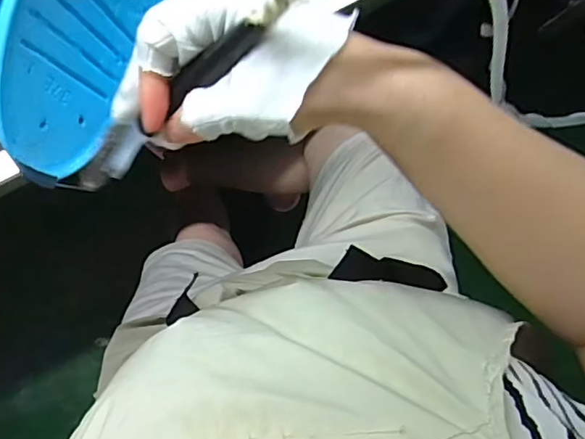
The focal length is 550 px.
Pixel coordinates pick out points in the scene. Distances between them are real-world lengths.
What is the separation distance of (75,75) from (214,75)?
101 mm

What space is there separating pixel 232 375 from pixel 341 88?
0.133 m

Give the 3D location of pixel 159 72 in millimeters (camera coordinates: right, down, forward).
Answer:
(-64, -68, 258)

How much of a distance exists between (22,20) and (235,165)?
0.662 meters

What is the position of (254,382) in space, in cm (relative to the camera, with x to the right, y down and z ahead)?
(-1.8, 7.1, 23.2)

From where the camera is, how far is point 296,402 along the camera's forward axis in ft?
0.717

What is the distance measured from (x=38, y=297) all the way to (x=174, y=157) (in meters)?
0.521

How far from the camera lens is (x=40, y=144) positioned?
0.294m

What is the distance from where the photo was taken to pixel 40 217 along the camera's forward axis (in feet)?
3.826

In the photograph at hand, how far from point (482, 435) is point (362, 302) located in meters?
0.093

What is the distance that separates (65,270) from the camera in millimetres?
1216

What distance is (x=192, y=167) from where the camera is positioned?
0.962m

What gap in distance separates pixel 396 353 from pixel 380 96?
0.368ft

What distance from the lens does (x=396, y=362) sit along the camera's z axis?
0.244 m

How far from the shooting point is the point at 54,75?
292mm

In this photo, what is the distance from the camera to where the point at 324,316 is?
27.9cm

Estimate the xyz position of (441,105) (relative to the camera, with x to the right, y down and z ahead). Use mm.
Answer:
(62, -48, 257)

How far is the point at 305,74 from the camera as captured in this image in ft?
0.784
